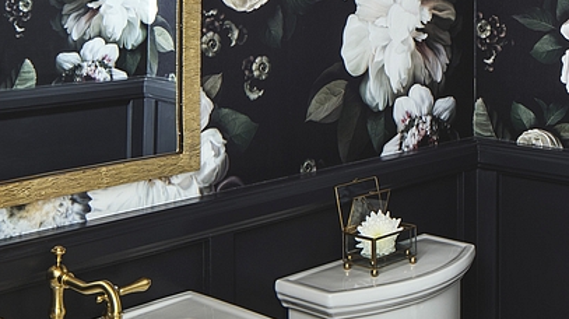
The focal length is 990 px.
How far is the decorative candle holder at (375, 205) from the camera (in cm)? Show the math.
Edge pixels: (374, 176), (374, 276)
Actual size ≈ 20.5 cm
Apparent size = 276 − 176 = 100 px
Depth = focal length × actual size / apparent size = 990 × 20.5 / 100 = 202.9 cm
